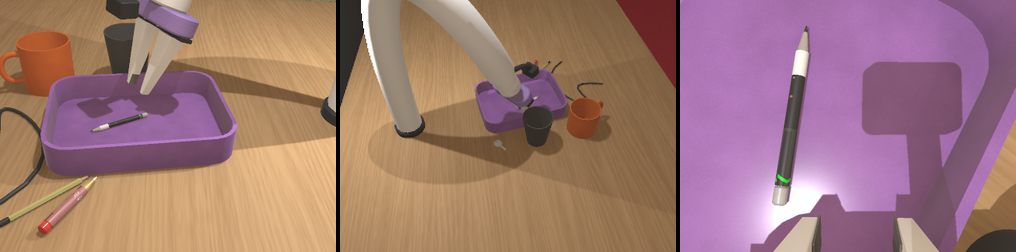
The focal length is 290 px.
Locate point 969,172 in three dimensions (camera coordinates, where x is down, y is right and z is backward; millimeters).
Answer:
(19, 51, -121)

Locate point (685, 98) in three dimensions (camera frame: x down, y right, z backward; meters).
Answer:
(-0.015, -0.088, -0.162)

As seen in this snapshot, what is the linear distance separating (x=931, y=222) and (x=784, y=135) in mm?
84

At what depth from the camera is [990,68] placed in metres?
0.163

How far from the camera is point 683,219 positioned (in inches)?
6.04

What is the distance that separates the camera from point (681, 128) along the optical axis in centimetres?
16.0

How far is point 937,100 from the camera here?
0.163 metres

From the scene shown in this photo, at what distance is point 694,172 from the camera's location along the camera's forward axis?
15.7 centimetres

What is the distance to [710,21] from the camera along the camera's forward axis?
6.62 inches

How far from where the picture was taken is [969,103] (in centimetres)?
16.3

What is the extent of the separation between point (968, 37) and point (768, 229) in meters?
0.155

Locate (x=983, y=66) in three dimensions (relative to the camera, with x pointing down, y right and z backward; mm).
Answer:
(-35, 78, -166)

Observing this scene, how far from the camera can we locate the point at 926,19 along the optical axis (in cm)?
16.9

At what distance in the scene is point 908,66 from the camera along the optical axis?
16.5 centimetres
